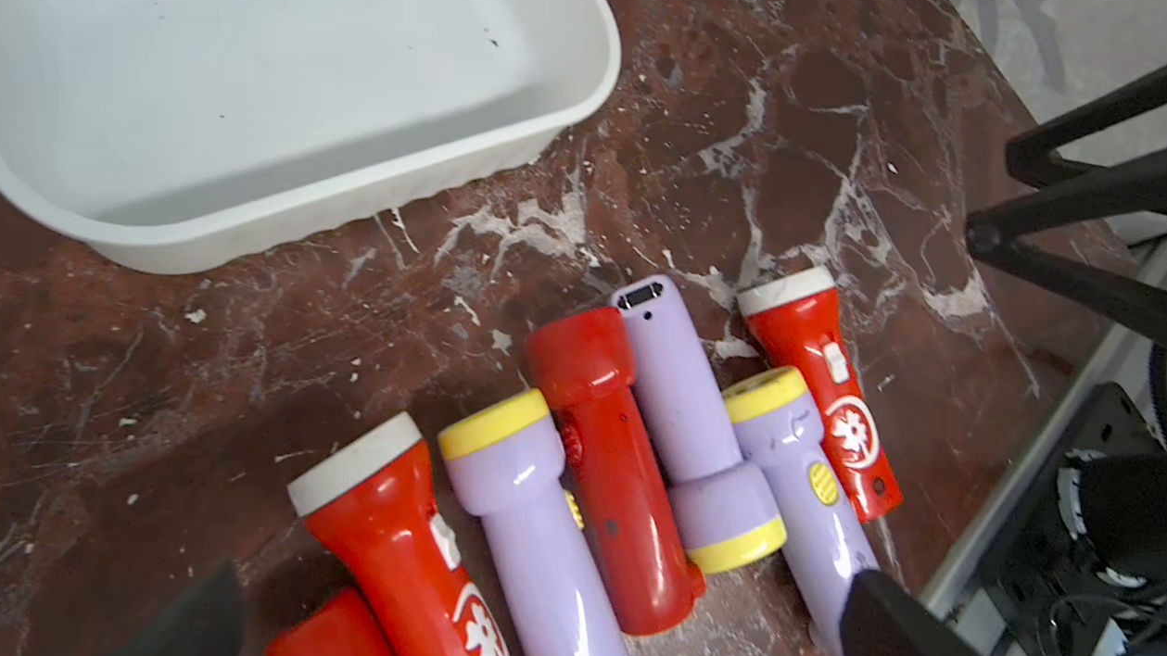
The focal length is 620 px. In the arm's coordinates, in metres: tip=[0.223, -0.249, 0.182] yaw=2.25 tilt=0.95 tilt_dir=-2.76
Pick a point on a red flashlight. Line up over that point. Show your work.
Red flashlight: at (577, 351)
Spot straight below the gripper: (391, 574)
Error right in the image ≈ 0.069 m
Error up in the image ≈ 0.077 m
Image right, in the arm's axes = (cos(yaw), sin(yaw)) = (cos(2.25), sin(2.25)) = (-0.628, 0.778)
Image up, in the arm's axes = (-sin(yaw), cos(yaw)) = (-0.778, -0.628)
Move = error right * image right + error up * image up = 0.069 * (-0.628, 0.778) + 0.077 * (-0.778, -0.628) = (-0.103, 0.005) m
Goal = tip + move = (0.223, -0.249) + (-0.103, 0.005) = (0.120, -0.244) m
Distance to move = sqrt((-0.103)^2 + 0.005^2) = 0.103 m
Lined up before moving (within 0.02 m)? 0.103 >= 0.02, so no
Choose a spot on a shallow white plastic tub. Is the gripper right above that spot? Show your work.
Shallow white plastic tub: at (268, 18)
Spot straight below the gripper: (391, 574)
Error right in the image ≈ -0.075 m
Error up in the image ≈ 0.227 m
Image right, in the arm's axes = (cos(yaw), sin(yaw)) = (cos(2.25), sin(2.25)) = (-0.628, 0.778)
Image up, in the arm's axes = (-sin(yaw), cos(yaw)) = (-0.778, -0.628)
Move = error right * image right + error up * image up = -0.075 * (-0.628, 0.778) + 0.227 * (-0.778, -0.628) = (-0.130, -0.201) m
Goal = tip + move = (0.223, -0.249) + (-0.130, -0.201) = (0.093, -0.450) m
Distance to move = sqrt((-0.130)^2 + (-0.201)^2) = 0.239 m
Lined up (within 0.02 m)? 0.239 >= 0.02, so no
